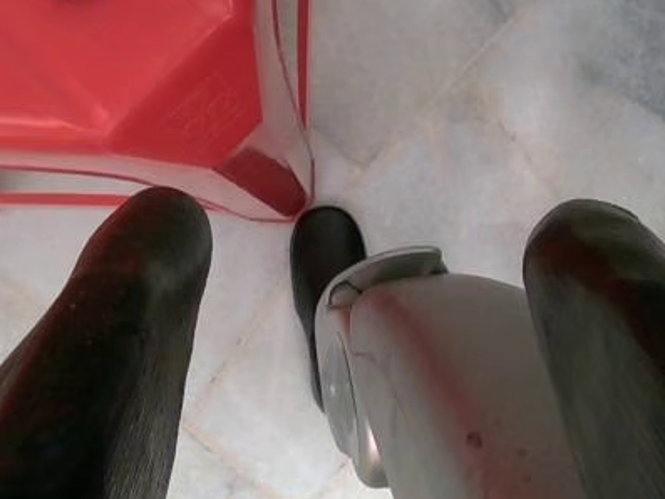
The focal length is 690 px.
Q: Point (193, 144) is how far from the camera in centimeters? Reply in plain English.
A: By my estimate, point (193, 144) is 21.1 cm from the camera.
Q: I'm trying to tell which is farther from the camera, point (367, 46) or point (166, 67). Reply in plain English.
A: Measured from the camera, the farther of point (367, 46) and point (166, 67) is point (367, 46).
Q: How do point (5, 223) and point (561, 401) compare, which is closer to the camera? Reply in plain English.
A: Point (5, 223) and point (561, 401) differ in depth, and the closer of them is point (561, 401).
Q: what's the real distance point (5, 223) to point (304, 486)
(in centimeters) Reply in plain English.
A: The segment joining point (5, 223) and point (304, 486) has a length of 36.4 cm.
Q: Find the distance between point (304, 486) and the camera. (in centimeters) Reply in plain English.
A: The picture puts point (304, 486) at a depth of 65.0 cm.
